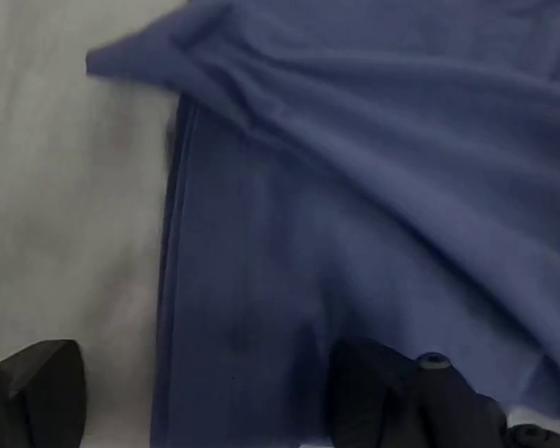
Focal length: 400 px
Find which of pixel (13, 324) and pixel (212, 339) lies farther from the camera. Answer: pixel (212, 339)
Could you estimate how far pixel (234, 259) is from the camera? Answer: roughly 14.5 cm
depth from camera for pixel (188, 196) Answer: roughly 13.2 cm
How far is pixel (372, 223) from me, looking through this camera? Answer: roughly 16.8 cm
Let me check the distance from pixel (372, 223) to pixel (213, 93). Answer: roughly 8.4 cm
